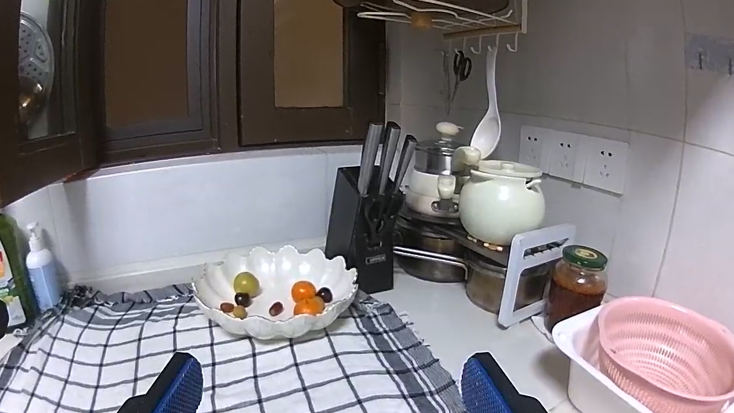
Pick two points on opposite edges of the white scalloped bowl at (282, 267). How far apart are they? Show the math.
Actual span ≈ 27.5 cm
Opposite edges: (195, 297), (356, 288)
Apparent span = √((356 − 195)² + (297 − 288)²) = 161 px
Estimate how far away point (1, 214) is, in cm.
53.1
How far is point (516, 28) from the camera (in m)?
0.56
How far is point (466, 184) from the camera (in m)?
0.63
